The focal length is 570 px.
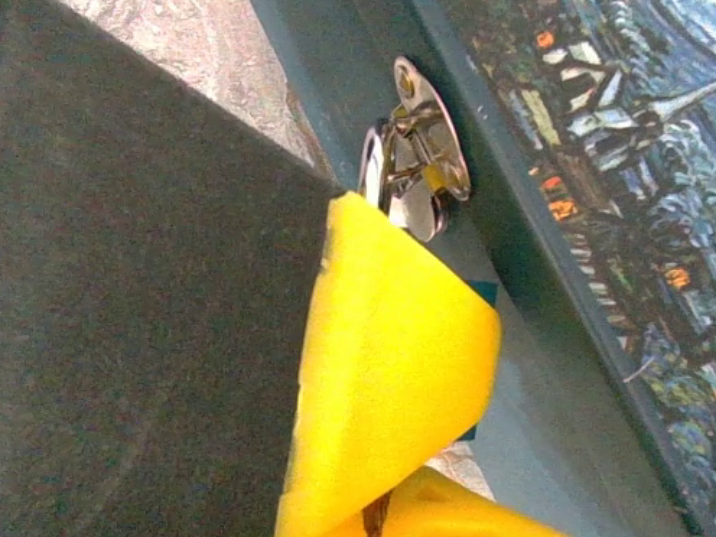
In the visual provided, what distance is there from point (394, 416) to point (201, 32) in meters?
0.158

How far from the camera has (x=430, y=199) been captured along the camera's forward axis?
3.99 inches

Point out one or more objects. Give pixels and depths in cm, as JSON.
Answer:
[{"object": "small key", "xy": [370, 523], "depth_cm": 7.1}, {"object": "starry-night painted lid", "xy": [627, 155], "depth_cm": 9.1}]

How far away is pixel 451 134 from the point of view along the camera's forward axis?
91mm

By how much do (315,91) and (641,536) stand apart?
0.418 feet

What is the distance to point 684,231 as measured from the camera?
0.292 feet

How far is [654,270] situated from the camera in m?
0.086

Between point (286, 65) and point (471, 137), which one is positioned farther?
point (286, 65)

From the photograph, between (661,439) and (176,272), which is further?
(661,439)

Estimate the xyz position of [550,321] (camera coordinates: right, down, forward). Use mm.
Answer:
(31, 9, 90)

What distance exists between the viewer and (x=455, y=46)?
0.288 ft

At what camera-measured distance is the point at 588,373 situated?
0.283ft

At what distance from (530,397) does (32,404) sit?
0.090m

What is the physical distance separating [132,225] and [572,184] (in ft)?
0.219

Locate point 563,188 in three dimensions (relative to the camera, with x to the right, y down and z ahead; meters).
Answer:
(0.032, -0.012, 0.087)

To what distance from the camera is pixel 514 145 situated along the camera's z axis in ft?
0.284

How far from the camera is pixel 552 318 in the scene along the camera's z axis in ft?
0.293

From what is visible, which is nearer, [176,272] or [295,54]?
[176,272]
